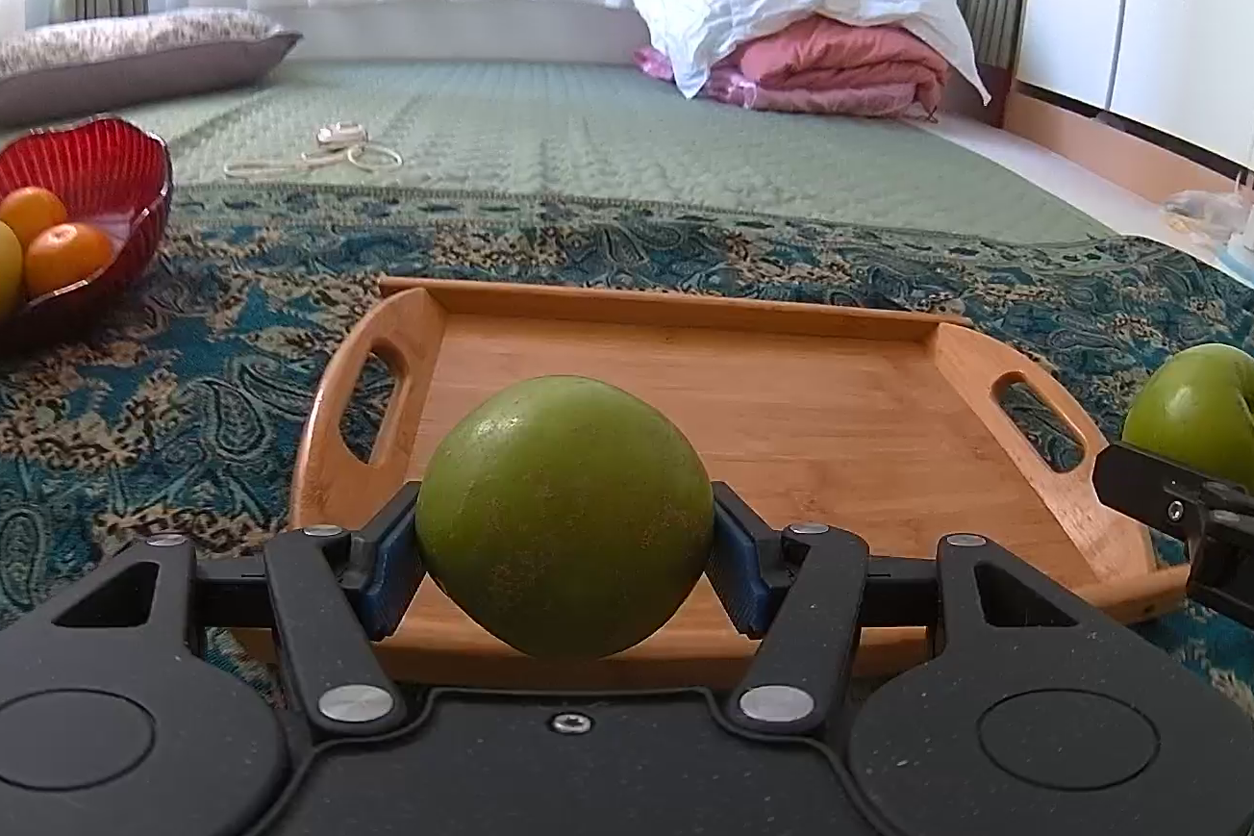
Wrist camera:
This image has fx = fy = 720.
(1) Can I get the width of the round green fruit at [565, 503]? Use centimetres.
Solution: Somewhere near 5 centimetres.
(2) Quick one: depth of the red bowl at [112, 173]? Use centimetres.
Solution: 46 centimetres, roughly.
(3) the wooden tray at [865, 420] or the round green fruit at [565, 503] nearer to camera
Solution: Going with the round green fruit.
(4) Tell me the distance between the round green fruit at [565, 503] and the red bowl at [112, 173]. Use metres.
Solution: Just about 0.51 metres.
